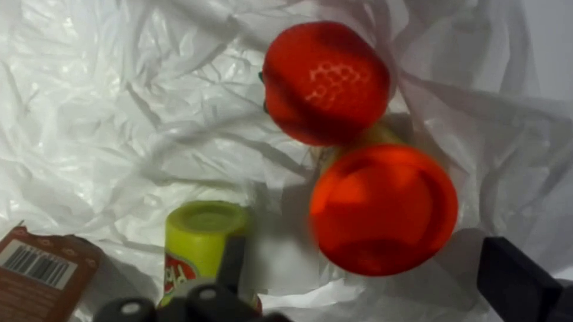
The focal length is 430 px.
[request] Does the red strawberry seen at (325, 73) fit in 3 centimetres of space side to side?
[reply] No
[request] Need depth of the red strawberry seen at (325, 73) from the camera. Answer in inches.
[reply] About 5.6 inches
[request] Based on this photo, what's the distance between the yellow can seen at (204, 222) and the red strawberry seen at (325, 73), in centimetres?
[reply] About 8.5 centimetres
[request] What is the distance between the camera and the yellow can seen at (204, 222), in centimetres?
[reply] About 18.8 centimetres
